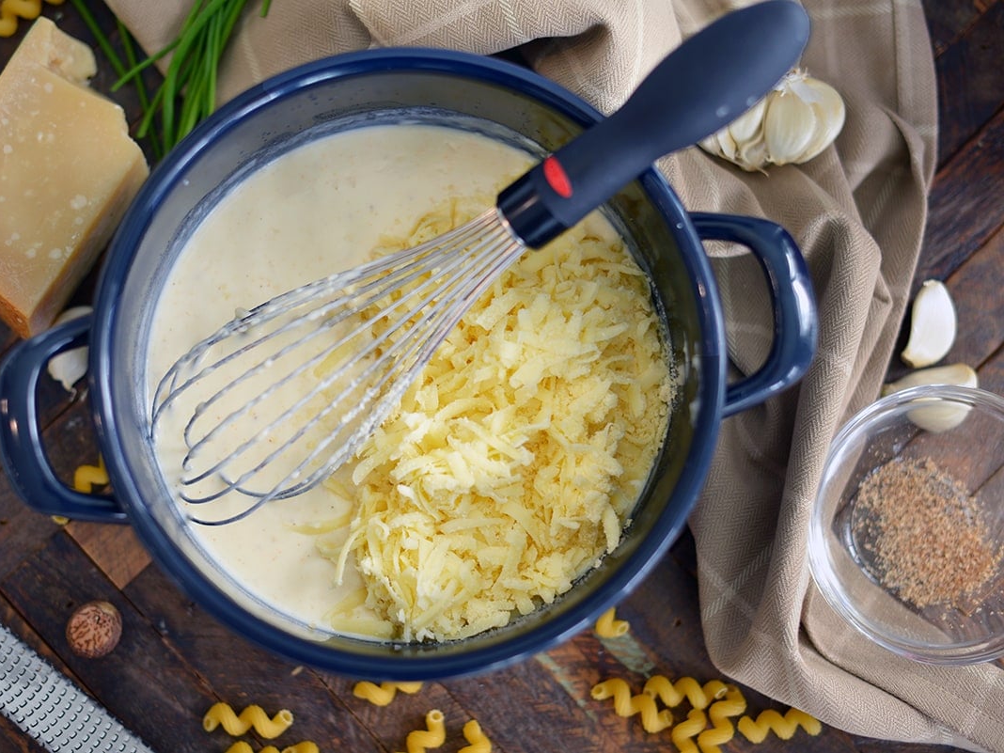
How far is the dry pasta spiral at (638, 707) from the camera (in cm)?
76.6
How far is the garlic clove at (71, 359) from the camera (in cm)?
76.5
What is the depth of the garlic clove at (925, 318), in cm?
76.4
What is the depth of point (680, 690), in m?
0.766
